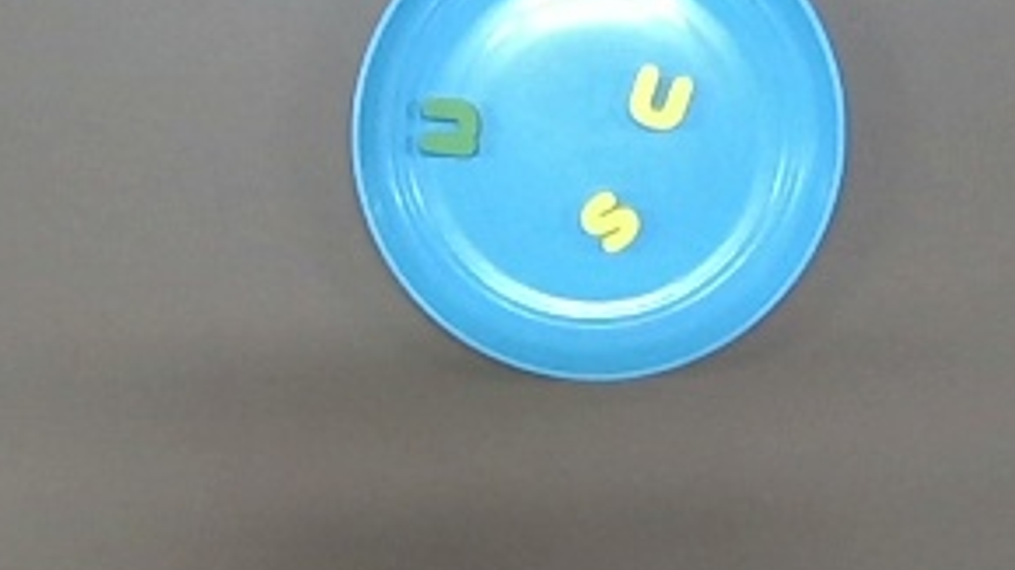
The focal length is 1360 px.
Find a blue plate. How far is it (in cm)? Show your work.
Location: (537, 305)
Edge pixels: (351, 136), (848, 136)
Size in the image = 848 - 351 = 497 px
Actual size ~ 19.9 cm
Depth = focal length * actual size / size in the image = 1360 * 19.9 / 497 = 54.5 cm
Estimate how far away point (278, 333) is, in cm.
58.8
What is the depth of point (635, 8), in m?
0.552
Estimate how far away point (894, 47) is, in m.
0.558
